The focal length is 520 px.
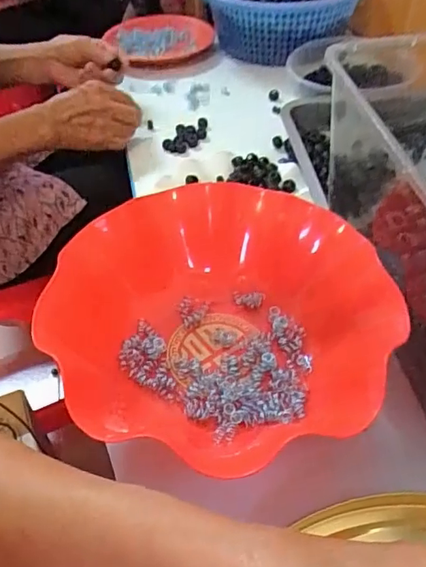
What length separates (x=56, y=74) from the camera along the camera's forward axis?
79.5cm

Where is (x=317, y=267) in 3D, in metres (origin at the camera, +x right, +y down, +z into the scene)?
(0.076, -0.011, 0.387)

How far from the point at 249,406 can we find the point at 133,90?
64.1cm

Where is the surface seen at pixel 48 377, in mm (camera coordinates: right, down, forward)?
(-381, 218, 1170)

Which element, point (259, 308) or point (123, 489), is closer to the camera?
point (123, 489)

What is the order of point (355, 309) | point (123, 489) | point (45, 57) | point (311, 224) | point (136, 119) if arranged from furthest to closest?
1. point (45, 57)
2. point (136, 119)
3. point (311, 224)
4. point (355, 309)
5. point (123, 489)

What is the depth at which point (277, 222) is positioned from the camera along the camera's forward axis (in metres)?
0.41

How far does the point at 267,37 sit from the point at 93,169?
0.35m

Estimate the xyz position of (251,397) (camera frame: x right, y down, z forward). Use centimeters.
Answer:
(2.6, 7.7, 34.8)

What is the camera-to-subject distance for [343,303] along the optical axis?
1.194 ft

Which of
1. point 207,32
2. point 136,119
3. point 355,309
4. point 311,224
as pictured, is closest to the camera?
point 355,309

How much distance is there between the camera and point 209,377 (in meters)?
0.36

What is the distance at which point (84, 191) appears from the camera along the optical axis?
0.80 m

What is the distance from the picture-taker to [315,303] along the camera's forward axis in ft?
1.25

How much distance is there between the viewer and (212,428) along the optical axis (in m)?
0.34

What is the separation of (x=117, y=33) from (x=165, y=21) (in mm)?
103

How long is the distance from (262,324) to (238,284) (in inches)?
1.49

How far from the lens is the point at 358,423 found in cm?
28.0

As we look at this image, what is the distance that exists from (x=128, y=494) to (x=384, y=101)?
648 millimetres

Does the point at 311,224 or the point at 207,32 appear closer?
the point at 311,224

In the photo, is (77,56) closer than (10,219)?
No

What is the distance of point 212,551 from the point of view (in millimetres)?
192

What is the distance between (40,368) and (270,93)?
0.79m
